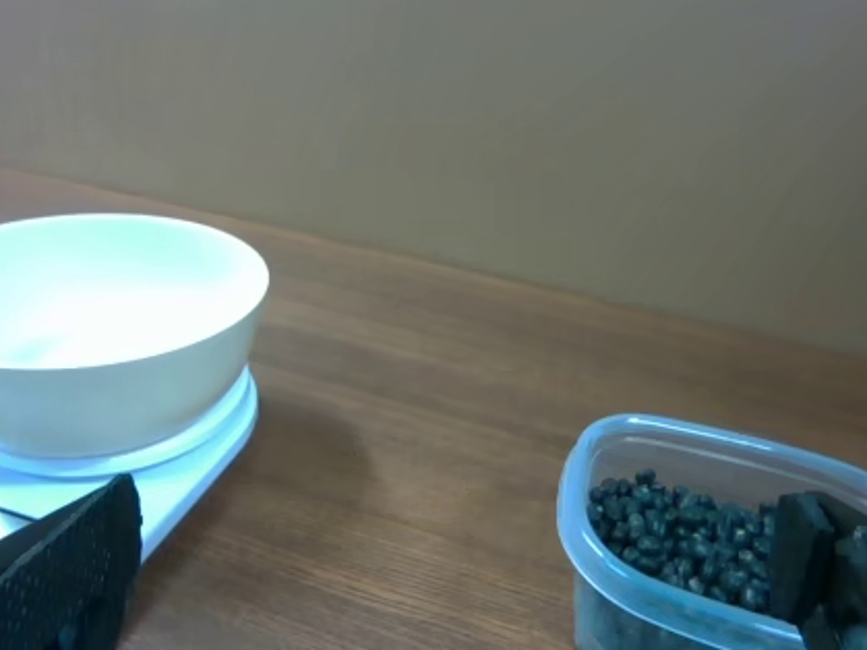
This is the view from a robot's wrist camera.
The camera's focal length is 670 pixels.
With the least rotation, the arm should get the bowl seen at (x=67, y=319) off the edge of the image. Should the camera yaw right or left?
right
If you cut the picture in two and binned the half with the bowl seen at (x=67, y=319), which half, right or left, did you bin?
left
